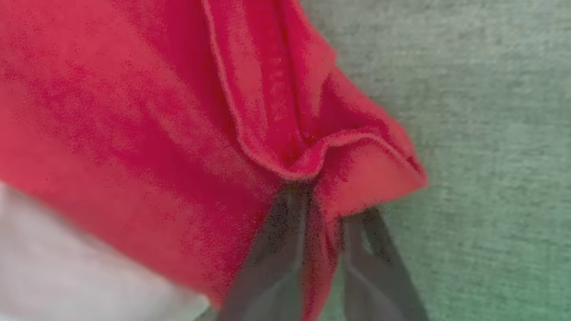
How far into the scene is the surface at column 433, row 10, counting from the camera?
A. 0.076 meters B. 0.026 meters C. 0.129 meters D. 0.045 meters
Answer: A
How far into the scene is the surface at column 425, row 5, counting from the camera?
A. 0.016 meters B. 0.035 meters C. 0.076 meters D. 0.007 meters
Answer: C
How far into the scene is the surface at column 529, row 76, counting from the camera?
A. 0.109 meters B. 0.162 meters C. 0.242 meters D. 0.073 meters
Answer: D
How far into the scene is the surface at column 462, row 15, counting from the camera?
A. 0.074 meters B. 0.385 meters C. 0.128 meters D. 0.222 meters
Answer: A
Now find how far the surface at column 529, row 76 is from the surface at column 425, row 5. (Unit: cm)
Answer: 2.1 centimeters
